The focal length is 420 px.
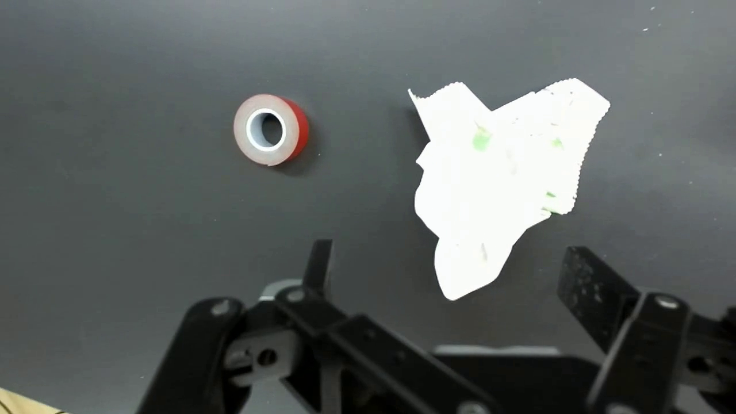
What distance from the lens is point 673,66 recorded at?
28.4cm

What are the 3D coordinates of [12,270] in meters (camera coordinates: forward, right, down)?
(0.418, -0.355, 0.060)

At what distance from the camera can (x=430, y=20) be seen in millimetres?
303

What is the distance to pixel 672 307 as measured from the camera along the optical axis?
113 millimetres

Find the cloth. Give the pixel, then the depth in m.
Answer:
[483,184], 0.281 m

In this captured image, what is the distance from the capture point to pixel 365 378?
0.273ft

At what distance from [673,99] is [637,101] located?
0.073ft

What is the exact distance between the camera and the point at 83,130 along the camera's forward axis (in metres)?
0.37

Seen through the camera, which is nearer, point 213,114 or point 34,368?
point 213,114

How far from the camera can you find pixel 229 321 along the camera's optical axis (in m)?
0.10

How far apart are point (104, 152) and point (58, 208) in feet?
0.26

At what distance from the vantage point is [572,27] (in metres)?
0.29

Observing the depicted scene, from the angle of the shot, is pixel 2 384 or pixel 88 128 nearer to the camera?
pixel 88 128

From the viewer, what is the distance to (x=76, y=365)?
0.43 metres

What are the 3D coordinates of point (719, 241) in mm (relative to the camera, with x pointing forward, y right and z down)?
(304, 251, 23)

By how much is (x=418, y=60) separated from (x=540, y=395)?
27.0 cm

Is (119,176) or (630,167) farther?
(119,176)

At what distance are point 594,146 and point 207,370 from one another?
30.2 centimetres
